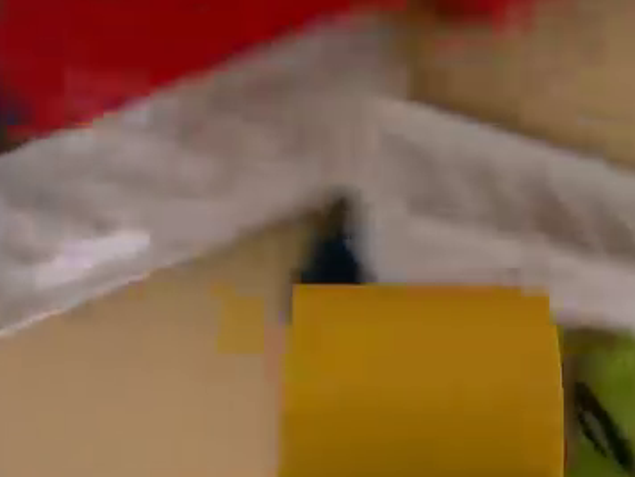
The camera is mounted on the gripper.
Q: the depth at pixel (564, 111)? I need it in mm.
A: 159 mm
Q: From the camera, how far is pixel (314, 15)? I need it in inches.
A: 4.9 in
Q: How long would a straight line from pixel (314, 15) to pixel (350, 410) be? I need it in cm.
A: 7.4 cm
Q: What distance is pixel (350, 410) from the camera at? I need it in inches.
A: 3.0 in
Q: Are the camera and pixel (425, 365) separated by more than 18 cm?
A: no
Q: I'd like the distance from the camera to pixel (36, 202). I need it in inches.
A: 5.6 in
